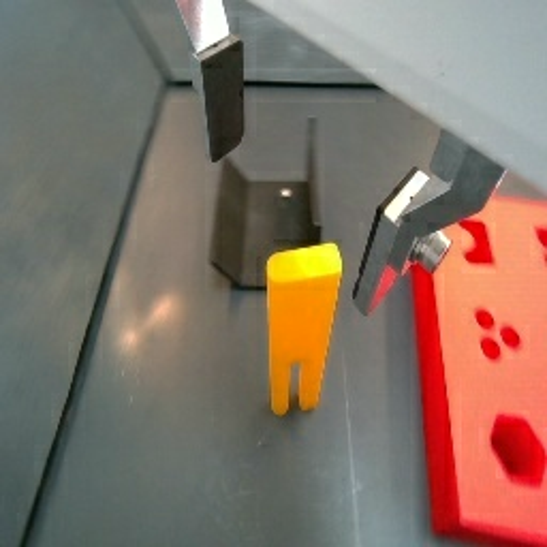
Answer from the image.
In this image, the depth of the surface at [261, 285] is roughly 347 mm.
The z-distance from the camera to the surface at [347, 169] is 432 mm.
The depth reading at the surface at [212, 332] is 331 mm.
